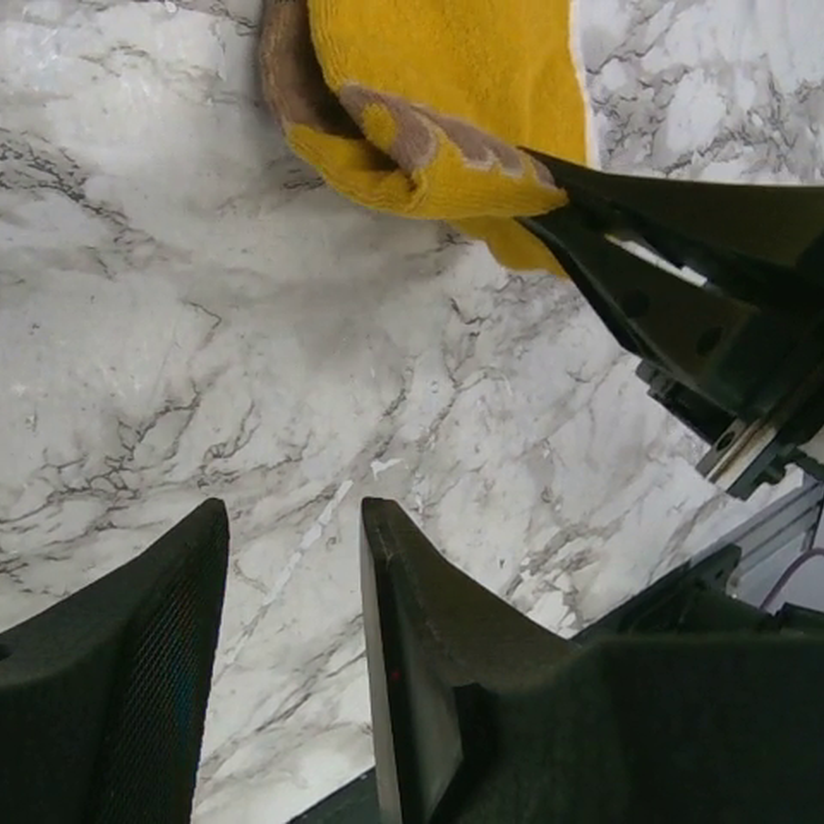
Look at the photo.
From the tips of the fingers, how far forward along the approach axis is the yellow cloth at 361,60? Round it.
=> 0.15m along the approach axis.
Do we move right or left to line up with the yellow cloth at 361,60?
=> It's right for the yellow cloth at 361,60.
